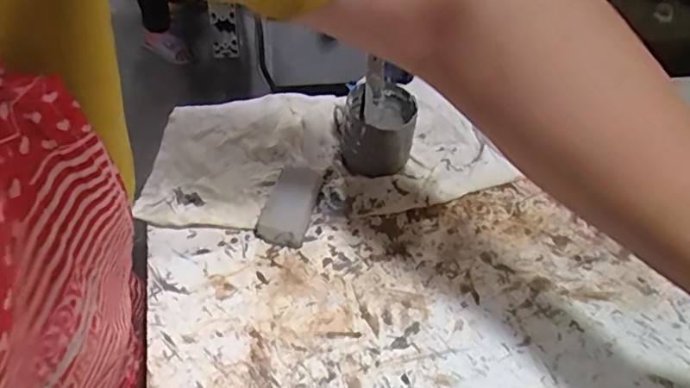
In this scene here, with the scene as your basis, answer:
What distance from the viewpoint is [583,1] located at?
0.772 ft

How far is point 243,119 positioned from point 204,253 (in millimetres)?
167

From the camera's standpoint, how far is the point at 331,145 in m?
0.518

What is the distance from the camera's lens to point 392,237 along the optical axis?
0.456 metres

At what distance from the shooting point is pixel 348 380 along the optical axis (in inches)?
14.26

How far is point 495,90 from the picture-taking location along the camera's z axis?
9.18 inches

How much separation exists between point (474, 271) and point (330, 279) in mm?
117

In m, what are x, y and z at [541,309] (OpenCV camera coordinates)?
(0.149, 0.088, 0.414)

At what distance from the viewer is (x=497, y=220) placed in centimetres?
48.0

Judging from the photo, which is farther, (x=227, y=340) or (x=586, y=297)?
(x=586, y=297)

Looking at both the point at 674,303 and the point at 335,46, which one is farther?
the point at 335,46

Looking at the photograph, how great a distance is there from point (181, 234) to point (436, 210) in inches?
8.52

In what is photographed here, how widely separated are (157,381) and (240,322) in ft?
0.216

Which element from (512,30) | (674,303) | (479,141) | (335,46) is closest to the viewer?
(512,30)

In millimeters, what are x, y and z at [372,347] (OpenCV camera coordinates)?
(19, 108, 382)

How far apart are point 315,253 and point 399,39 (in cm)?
23.2

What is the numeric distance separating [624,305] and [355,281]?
8.30 inches

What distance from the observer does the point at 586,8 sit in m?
0.234

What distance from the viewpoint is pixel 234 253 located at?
16.92 inches

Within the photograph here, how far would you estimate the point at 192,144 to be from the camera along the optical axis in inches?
20.32

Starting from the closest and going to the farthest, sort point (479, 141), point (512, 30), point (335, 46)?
point (512, 30) → point (479, 141) → point (335, 46)

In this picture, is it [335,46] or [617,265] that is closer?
[617,265]

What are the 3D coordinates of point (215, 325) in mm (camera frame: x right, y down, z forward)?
(-91, 92, 383)
